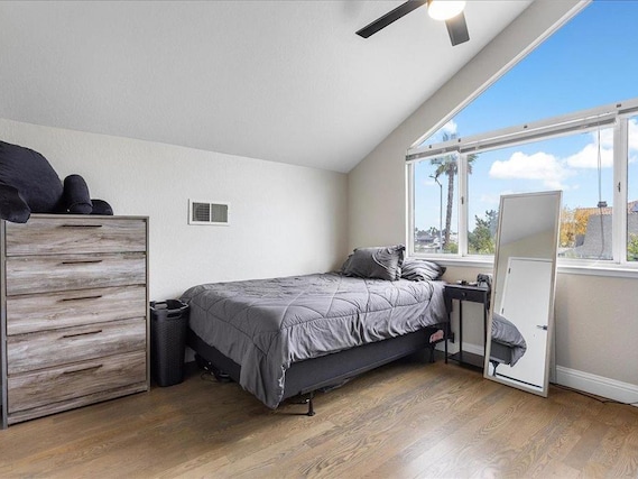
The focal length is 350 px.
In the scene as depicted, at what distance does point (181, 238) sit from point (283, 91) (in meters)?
1.58

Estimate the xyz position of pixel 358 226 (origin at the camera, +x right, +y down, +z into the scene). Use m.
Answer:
(0.50, -0.17, 4.40)

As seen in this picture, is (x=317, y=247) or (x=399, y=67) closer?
(x=399, y=67)

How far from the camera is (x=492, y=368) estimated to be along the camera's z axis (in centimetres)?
278

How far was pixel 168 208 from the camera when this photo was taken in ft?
10.4

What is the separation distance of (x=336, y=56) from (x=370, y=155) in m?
1.59

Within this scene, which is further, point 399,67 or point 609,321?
point 399,67

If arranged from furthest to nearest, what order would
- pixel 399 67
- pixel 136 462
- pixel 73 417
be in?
pixel 399 67 > pixel 73 417 > pixel 136 462

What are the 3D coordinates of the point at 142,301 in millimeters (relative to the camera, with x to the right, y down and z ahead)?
(-1269, 446, 2604)

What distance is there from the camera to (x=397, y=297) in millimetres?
2758

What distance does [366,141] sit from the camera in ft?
13.2

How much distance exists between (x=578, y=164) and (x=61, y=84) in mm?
3826

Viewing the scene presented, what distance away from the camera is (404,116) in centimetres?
378

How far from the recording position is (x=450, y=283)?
3347mm

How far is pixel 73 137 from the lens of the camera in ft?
9.09

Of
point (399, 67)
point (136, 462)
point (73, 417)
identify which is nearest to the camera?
point (136, 462)

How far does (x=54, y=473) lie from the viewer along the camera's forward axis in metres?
1.74

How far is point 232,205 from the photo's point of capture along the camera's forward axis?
356 cm

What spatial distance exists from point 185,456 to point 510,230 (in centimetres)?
282

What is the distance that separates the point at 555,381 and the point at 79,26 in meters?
4.06

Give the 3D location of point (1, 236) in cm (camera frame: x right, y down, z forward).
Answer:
(-186, -2, 215)

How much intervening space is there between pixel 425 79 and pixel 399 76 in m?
0.31

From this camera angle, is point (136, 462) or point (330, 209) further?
point (330, 209)
